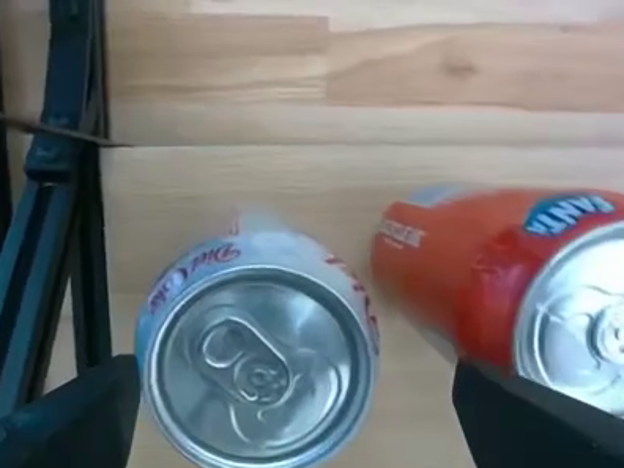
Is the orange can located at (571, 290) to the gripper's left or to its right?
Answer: right
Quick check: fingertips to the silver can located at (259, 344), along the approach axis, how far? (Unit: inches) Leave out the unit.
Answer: 0.4
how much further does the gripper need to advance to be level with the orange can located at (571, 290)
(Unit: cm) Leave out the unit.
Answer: 1.5
